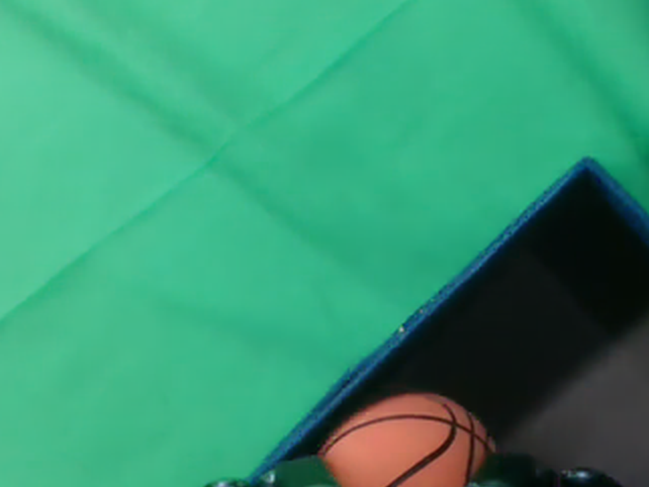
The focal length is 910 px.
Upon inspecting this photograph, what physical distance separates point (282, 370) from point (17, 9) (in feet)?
0.70

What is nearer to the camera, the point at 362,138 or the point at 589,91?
the point at 589,91

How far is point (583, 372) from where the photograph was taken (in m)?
0.37

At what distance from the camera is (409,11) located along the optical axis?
1.281ft

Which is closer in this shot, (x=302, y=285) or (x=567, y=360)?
(x=567, y=360)

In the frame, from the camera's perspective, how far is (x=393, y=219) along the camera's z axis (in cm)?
39.7

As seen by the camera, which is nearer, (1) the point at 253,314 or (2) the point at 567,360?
(2) the point at 567,360

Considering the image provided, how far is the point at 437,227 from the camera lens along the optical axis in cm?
39.0

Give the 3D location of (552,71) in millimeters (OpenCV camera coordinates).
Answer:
(95, -72, 372)

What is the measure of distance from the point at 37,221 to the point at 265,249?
4.55 inches

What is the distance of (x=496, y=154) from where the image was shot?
0.38m

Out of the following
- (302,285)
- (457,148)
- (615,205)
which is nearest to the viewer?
(615,205)

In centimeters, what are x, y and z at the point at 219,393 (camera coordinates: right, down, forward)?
(-4.7, 6.8, 42.6)

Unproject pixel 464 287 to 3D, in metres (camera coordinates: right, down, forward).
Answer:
(0.058, 0.019, 0.380)

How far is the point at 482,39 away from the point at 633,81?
6.6 cm

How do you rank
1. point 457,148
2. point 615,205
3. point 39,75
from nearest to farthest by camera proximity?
point 615,205
point 457,148
point 39,75

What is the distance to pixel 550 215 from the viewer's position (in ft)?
1.22

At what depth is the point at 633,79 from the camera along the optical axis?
362 mm

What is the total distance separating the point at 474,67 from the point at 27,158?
0.714 ft

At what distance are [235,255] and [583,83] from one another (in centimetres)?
17.2

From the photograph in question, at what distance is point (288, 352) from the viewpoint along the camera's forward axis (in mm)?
415

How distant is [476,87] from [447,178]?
41mm

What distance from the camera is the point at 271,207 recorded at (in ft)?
1.36
